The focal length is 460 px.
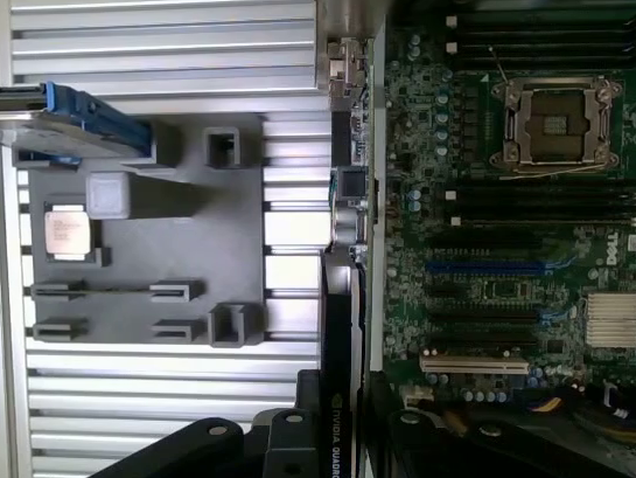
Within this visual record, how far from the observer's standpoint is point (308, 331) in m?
0.42

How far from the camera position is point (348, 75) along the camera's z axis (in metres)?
0.16

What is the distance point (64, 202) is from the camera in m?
0.41

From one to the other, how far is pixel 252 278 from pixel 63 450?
259 mm

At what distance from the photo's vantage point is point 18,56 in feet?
1.37

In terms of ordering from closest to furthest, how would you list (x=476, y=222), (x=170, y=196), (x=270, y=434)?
(x=270, y=434)
(x=170, y=196)
(x=476, y=222)

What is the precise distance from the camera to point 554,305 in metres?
0.38

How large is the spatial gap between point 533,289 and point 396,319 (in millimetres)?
116

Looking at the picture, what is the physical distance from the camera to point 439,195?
0.38m

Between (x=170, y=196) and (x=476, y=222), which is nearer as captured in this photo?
(x=170, y=196)

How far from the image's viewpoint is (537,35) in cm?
36.9

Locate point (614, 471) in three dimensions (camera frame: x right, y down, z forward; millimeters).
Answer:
(58, 45, 90)

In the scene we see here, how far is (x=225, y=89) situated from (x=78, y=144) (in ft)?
0.44

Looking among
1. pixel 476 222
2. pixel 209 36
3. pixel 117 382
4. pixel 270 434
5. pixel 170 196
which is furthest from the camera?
pixel 117 382

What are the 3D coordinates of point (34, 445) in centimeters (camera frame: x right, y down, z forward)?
(-28.0, 20.4, 44.4)

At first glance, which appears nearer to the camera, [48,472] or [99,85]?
[99,85]

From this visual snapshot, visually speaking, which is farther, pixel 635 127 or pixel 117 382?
pixel 117 382

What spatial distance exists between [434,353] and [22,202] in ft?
1.31

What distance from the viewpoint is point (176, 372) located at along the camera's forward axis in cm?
42.9

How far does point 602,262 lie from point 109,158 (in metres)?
0.43

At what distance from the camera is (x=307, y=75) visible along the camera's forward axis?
403 millimetres

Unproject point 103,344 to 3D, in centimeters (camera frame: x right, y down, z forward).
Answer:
(-20.4, 10.0, 43.1)

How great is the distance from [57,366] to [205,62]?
31.8 centimetres
